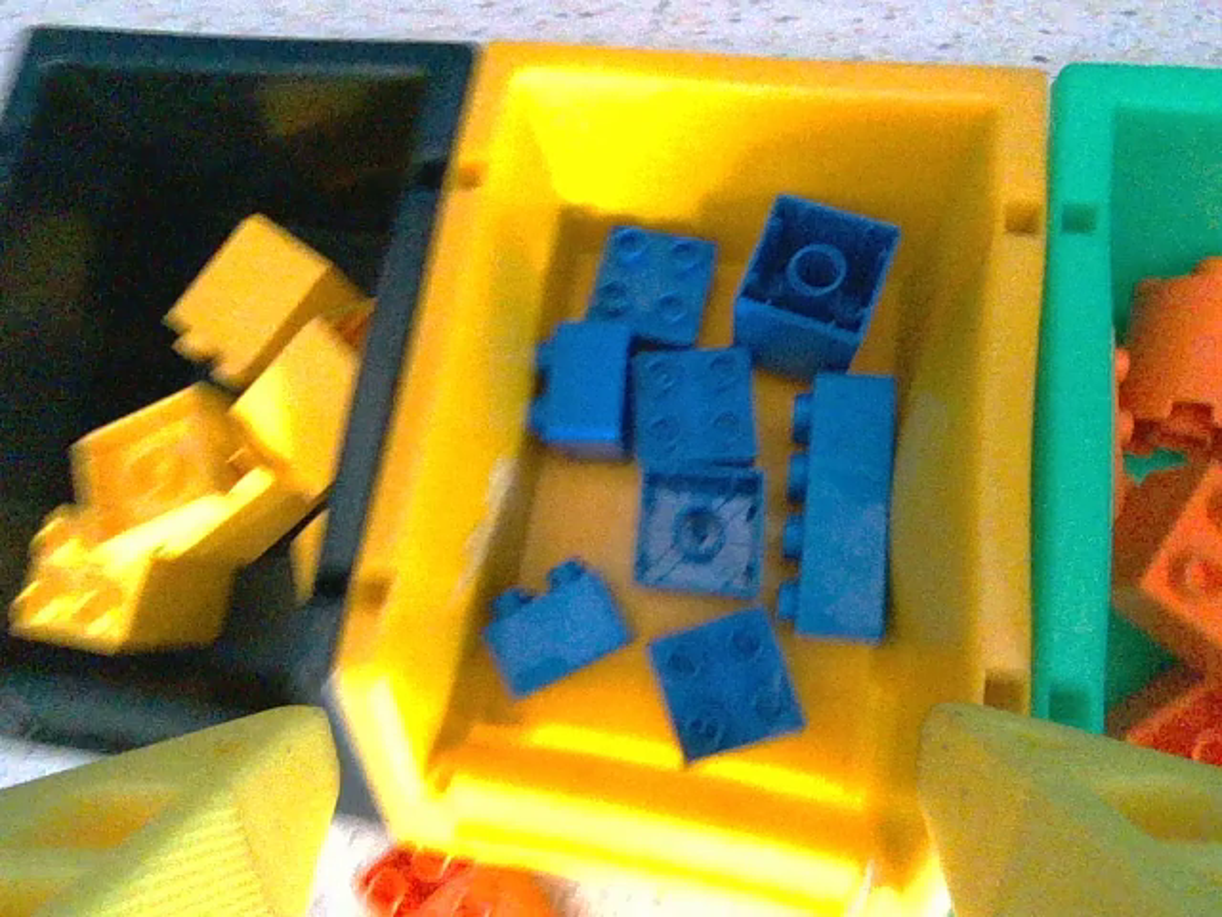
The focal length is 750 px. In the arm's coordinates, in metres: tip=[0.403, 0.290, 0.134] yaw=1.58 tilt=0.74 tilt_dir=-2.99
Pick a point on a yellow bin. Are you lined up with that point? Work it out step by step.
Yellow bin: pixel (566, 782)
Where the gripper would land if it went straight down: (670, 709)
Gap right in the picture ~ -0.023 m
Gap up in the picture ~ -0.015 m
Picture right, in the arm's axes = (cos(yaw), sin(yaw)) = (cos(1.58), sin(1.58)) = (-0.009, 1.000)
Picture up, in the arm's axes = (-sin(yaw), cos(yaw)) = (-1.000, -0.009)
Move = gap right * picture right + gap up * picture up = -0.023 * (-0.009, 1.000) + (-0.015) * (-1.000, -0.009) = (0.015, -0.023) m
Target = tip + move = (0.403, 0.290) + (0.015, -0.023) = (0.418, 0.267) m
Distance to move = sqrt(0.015**2 + (-0.023)**2) = 0.027 m
Lined up (within 0.02 m)? 0.027 >= 0.02, so no
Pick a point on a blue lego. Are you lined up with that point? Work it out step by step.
Blue lego: pixel (728, 688)
Where the gripper would land if it went straight down: (670, 709)
Gap right in the picture ~ 0.014 m
Gap up in the picture ~ 0.005 m
Picture right, in the arm's axes = (cos(yaw), sin(yaw)) = (cos(1.58), sin(1.58)) = (-0.009, 1.000)
Picture up, in the arm's axes = (-sin(yaw), cos(yaw)) = (-1.000, -0.009)
Move = gap right * picture right + gap up * picture up = 0.014 * (-0.009, 1.000) + 0.005 * (-1.000, -0.009) = (-0.005, 0.014) m
Target = tip + move = (0.403, 0.290) + (-0.005, 0.014) = (0.398, 0.304) m
Distance to move = sqrt((-0.005)**2 + 0.014**2) = 0.015 m
Lined up (within 0.02 m)? 0.015 < 0.02, so yes
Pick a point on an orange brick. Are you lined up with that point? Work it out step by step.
Orange brick: pixel (1169, 526)
Where the gripper would land if it went straight down: (670, 709)
Gap right in the picture ~ 0.104 m
Gap up in the picture ~ 0.036 m
Picture right, in the arm's axes = (cos(yaw), sin(yaw)) = (cos(1.58), sin(1.58)) = (-0.009, 1.000)
Picture up, in the arm's axes = (-sin(yaw), cos(yaw)) = (-1.000, -0.009)
Move = gap right * picture right + gap up * picture up = 0.104 * (-0.009, 1.000) + 0.036 * (-1.000, -0.009) = (-0.037, 0.104) m
Target = tip + move = (0.403, 0.290) + (-0.037, 0.104) = (0.366, 0.394) m
Distance to move = sqrt((-0.037)**2 + 0.104**2) = 0.110 m
Lined up (within 0.02 m)? 0.110 >= 0.02, so no
